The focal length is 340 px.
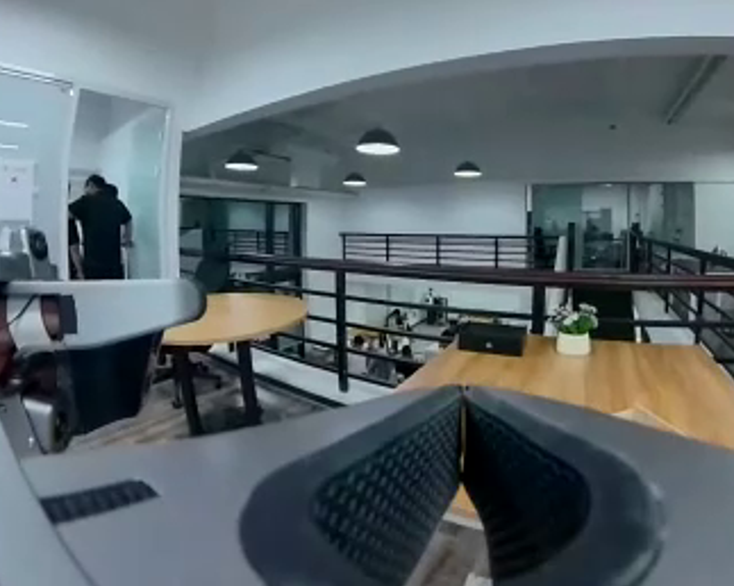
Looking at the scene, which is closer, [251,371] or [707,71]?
[251,371]

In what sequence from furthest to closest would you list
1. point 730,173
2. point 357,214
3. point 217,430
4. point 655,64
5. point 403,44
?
point 357,214 > point 730,173 > point 655,64 > point 217,430 > point 403,44

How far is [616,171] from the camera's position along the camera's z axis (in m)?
4.933

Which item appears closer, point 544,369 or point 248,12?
point 544,369

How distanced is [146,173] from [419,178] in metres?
5.366

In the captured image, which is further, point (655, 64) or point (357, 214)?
point (357, 214)

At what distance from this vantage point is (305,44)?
2.176 meters

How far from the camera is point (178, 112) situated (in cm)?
311.2

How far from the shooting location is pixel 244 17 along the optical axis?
2.600 metres

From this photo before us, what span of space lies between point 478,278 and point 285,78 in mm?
2044

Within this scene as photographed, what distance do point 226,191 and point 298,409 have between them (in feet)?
16.846

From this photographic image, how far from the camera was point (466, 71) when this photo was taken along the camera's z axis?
1644 millimetres

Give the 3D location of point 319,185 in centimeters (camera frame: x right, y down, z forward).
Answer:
(-108.4, -227.2, 730.5)

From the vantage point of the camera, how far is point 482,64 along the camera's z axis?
5.060 feet

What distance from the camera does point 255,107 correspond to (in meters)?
2.552

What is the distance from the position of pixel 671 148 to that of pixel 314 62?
631.6 cm

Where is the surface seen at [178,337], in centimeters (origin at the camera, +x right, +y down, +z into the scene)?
(-85.0, 21.6, 156.8)

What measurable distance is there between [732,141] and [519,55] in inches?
244.86

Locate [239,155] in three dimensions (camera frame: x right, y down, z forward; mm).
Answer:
(-2210, -2190, 5542)

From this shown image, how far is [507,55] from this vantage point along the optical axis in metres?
1.398

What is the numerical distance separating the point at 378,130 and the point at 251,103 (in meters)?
1.682

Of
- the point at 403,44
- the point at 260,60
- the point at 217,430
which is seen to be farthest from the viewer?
the point at 260,60

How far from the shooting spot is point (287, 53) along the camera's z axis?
2.296m
